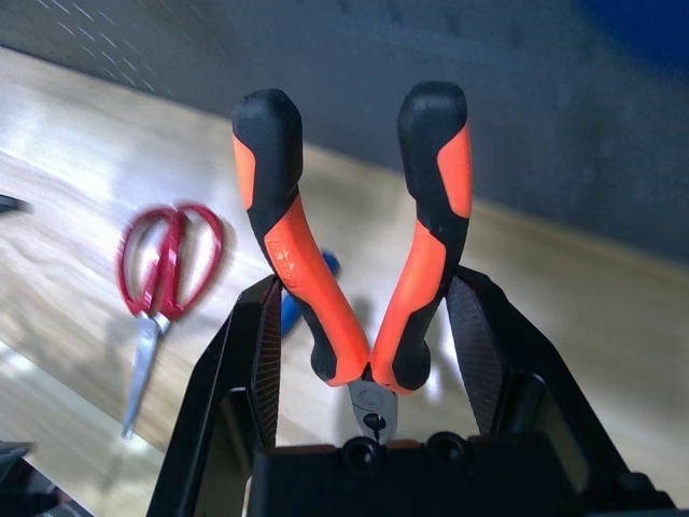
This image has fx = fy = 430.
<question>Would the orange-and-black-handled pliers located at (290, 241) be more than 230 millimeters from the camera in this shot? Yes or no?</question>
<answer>No</answer>
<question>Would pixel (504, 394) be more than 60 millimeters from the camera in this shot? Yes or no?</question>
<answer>Yes</answer>
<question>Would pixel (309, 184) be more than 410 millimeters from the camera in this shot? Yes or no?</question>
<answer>No</answer>
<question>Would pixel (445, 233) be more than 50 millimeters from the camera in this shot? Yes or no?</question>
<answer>Yes</answer>
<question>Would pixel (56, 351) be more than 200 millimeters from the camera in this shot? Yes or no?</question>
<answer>Yes</answer>
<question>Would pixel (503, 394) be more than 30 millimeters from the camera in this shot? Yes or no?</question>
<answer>Yes</answer>
